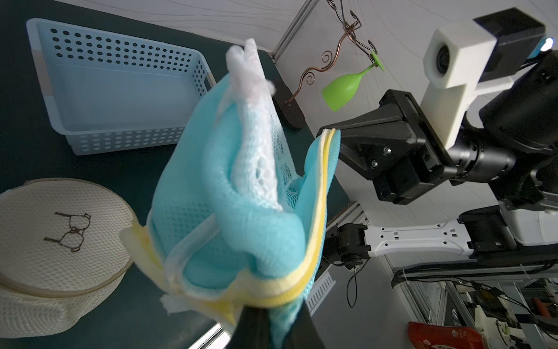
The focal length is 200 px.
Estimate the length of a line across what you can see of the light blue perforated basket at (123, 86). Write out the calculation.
Physical size ≈ 23.0 cm
Opposite edges: (101, 152), (124, 35)
Size in the image = √((124 - 101)² + (152 - 35)²) = 119 px
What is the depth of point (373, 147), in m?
0.187
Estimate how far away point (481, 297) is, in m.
1.016
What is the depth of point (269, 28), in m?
0.795
